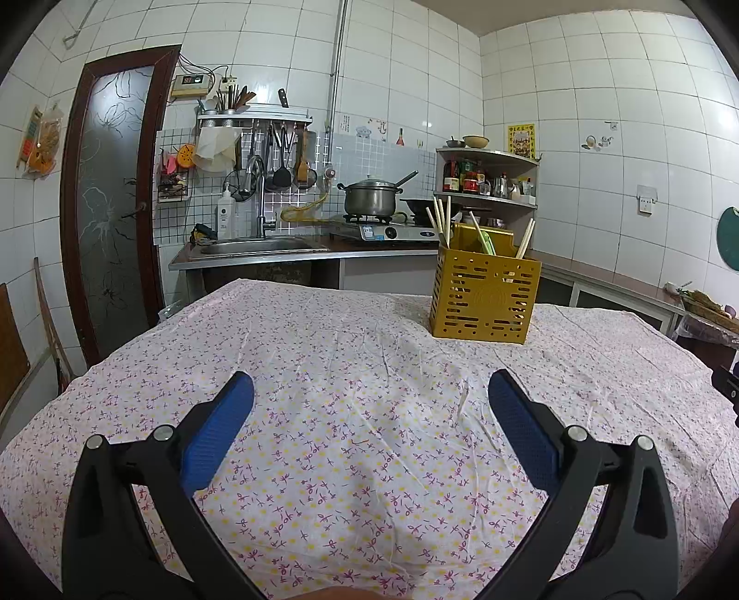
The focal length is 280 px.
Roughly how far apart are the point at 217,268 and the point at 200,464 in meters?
0.955

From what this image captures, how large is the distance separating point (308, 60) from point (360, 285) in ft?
4.429

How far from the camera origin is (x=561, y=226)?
1.581 meters

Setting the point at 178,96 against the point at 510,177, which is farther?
the point at 510,177

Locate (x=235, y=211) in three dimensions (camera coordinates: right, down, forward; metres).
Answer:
(-0.671, -0.418, 1.281)

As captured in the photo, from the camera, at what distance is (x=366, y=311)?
48.1 cm

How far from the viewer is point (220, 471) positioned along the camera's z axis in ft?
0.510

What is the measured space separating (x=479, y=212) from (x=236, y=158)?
5.531 feet

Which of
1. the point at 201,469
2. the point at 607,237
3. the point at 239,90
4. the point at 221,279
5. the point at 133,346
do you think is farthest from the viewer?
the point at 607,237

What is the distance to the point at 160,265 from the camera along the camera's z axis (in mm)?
1176

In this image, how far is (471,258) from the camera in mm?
374

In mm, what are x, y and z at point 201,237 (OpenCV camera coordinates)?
(-780, -267, 1146)

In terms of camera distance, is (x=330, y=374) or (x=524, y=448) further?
(x=330, y=374)

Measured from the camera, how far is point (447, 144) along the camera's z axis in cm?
177.6

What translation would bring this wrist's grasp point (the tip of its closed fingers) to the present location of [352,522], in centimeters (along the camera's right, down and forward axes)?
(-1.0, 10.5, 0.3)

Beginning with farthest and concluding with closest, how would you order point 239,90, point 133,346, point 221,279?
1. point 239,90
2. point 221,279
3. point 133,346

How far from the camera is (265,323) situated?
396 millimetres

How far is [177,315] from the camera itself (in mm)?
382

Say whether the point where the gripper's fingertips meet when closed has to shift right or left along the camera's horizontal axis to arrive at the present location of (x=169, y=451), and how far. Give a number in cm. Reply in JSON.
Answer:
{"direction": "left", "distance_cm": 5.5}

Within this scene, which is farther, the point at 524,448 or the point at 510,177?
the point at 510,177

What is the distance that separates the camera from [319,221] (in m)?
1.527

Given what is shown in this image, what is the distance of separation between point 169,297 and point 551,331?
1595mm

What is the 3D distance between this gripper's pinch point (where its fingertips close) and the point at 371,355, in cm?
21.9

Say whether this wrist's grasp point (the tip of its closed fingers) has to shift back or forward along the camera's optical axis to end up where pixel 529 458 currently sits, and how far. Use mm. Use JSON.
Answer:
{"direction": "back", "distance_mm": 61}

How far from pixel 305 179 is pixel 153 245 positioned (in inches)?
34.24

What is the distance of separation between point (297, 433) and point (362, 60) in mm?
1961

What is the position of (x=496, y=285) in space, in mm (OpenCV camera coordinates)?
(181, -13, 380)
